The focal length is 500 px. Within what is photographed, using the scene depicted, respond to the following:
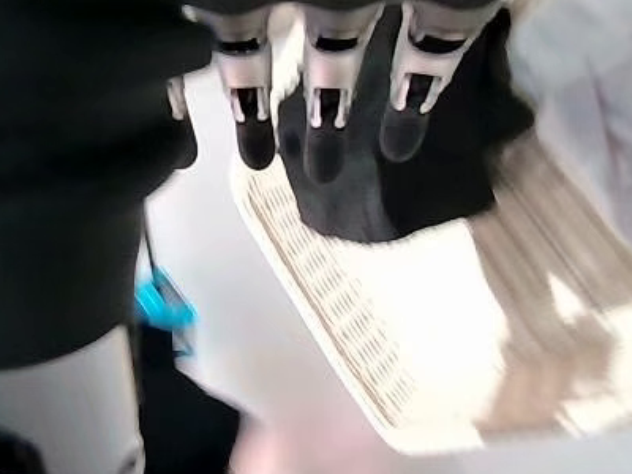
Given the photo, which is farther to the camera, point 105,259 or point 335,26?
point 335,26

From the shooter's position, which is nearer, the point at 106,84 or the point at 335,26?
the point at 106,84

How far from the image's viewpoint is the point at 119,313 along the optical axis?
0.322 feet

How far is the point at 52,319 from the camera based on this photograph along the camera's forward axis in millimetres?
88

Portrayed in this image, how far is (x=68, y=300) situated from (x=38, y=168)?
3.3 cm

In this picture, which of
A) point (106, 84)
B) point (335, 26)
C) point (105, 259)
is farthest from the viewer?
point (335, 26)

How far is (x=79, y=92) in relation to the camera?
0.058 m

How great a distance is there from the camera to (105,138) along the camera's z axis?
0.064m

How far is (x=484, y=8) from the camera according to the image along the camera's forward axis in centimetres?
9.3

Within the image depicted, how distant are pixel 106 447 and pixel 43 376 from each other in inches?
1.25

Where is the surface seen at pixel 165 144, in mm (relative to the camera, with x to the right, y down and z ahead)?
(-22, -13, 71)

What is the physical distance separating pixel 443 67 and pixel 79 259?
102 millimetres

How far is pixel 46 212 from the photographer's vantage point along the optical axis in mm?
66

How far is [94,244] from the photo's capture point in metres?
0.076

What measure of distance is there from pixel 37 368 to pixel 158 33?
0.235 ft

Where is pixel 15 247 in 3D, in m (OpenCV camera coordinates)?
(-0.043, 0.001, 0.068)

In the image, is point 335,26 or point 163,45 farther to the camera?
point 335,26

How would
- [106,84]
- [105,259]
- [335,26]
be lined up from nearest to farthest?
[106,84] → [105,259] → [335,26]

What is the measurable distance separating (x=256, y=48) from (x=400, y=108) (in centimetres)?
5.0

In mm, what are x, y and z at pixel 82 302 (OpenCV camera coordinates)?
(-44, 12, 89)

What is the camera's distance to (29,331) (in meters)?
0.088

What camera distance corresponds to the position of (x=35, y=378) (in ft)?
0.312

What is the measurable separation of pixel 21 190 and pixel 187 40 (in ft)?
0.094
